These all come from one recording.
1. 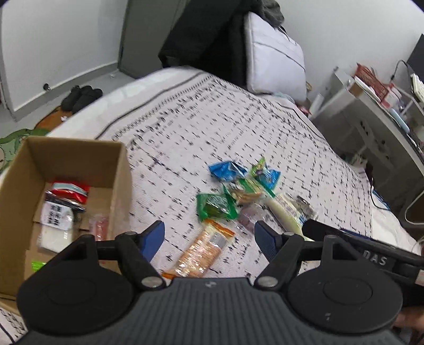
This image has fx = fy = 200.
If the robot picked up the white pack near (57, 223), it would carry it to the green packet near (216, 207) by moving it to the right in the frame.
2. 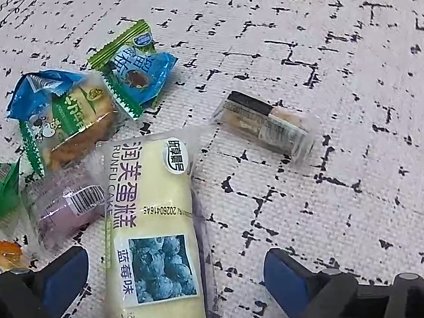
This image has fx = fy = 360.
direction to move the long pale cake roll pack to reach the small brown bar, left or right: right
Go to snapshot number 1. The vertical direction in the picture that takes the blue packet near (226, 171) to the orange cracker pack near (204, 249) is down.
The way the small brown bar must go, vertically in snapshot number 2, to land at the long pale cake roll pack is down.
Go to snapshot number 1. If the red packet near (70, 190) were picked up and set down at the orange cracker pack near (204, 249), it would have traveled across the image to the right.
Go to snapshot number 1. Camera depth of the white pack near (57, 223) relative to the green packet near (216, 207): closer.
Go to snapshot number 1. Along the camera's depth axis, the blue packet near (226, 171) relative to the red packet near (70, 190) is farther.
